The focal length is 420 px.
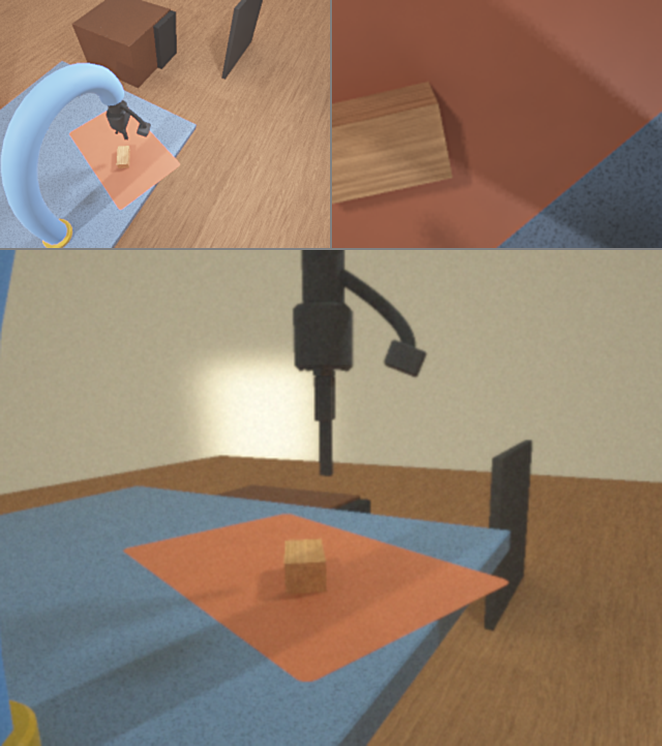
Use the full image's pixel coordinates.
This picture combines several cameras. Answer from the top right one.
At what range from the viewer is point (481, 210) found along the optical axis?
266mm

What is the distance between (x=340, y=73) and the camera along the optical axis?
8.08 inches

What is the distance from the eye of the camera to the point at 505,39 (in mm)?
225

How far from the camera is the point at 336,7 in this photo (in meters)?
0.191
